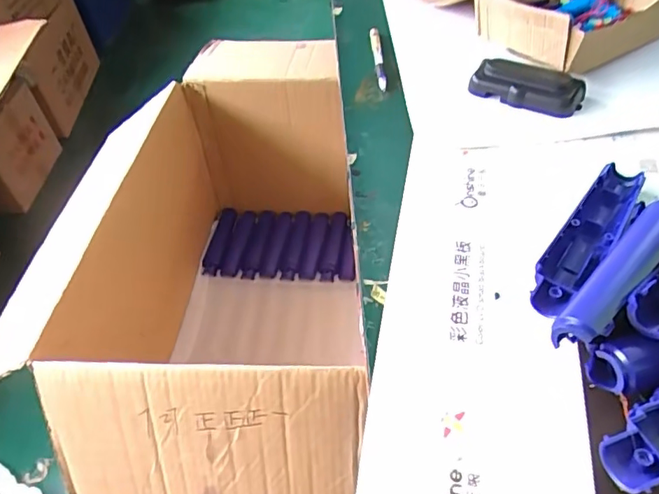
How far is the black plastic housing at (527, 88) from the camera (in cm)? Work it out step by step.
Edge pixels: (473, 73), (583, 100)
True size parallel to the image plane ≈ 11.5 cm
Size in the image = √((583 - 473)² + (100 - 73)²) = 113 px
Focal length ≈ 530 px
Depth = focal length · true size / size in the image = 530 · 11.5 / 113 = 53.9 cm
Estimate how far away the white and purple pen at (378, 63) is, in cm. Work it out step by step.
Edge pixels: (373, 27), (384, 92)
True size parallel to the image plane ≈ 7.6 cm
Size in the image = √((384 - 373)² + (92 - 27)²) = 66 px
Depth = focal length · true size / size in the image = 530 · 7.6 / 66 = 61.0 cm
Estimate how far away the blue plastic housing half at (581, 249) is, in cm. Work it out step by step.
Edge pixels: (643, 172), (542, 315)
True size parallel to the image plane ≈ 13.1 cm
Size in the image = √((643 - 542)² + (315 - 172)²) = 175 px
Depth = focal length · true size / size in the image = 530 · 13.1 / 175 = 39.7 cm
